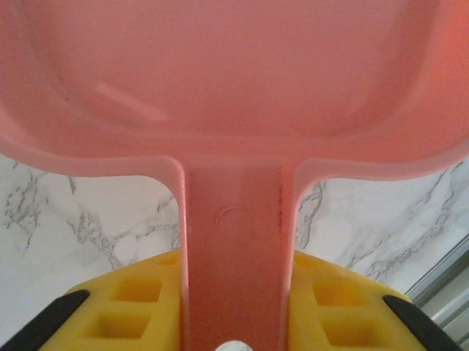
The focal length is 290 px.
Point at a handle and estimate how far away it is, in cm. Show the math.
Pixel: (238, 211)
Opposite edges: (183, 254), (292, 254)
Apparent size = 292 − 183 = 109 px
True size ≈ 2.5 cm
Distance = focal length × true size ÷ apparent size = 290 × 2.5 ÷ 109 = 6.7 cm
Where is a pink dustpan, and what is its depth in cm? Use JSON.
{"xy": [239, 102], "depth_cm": 9.2}
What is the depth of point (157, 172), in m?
0.061
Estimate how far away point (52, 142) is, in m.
0.068
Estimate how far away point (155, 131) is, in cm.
9.1
